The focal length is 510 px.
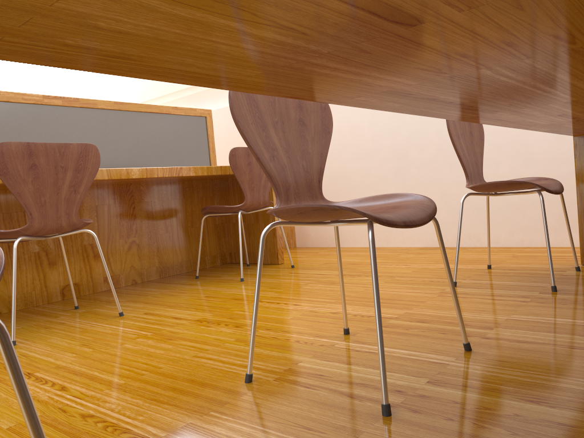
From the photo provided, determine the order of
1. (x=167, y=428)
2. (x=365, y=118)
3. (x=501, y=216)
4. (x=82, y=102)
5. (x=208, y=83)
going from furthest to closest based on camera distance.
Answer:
(x=365, y=118)
(x=501, y=216)
(x=82, y=102)
(x=167, y=428)
(x=208, y=83)

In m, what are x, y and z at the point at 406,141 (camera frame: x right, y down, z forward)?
(0.74, -0.51, 3.29)

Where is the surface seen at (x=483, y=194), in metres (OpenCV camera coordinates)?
(0.77, -0.10, 2.03)

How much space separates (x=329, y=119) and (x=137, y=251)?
178 centimetres

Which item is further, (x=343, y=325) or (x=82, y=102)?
(x=82, y=102)

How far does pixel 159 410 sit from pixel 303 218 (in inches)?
19.7

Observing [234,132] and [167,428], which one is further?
[234,132]

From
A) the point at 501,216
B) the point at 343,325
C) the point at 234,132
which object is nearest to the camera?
the point at 343,325

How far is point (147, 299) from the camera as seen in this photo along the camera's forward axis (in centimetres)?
233

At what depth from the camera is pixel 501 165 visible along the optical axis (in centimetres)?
292

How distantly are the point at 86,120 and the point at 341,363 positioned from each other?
2075 millimetres

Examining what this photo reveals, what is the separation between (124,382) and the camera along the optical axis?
1.24 meters

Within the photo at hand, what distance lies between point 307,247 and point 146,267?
136 cm

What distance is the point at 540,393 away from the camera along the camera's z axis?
0.97 metres

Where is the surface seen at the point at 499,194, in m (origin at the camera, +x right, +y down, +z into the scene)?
(0.84, -0.10, 2.04)

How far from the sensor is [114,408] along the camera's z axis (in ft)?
3.57

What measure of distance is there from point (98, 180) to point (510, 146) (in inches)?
86.8

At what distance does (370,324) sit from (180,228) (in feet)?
5.84

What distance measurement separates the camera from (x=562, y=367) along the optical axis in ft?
3.56

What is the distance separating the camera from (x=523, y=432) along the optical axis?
0.83 m

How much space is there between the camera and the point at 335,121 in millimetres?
3621

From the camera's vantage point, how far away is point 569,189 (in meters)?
2.71
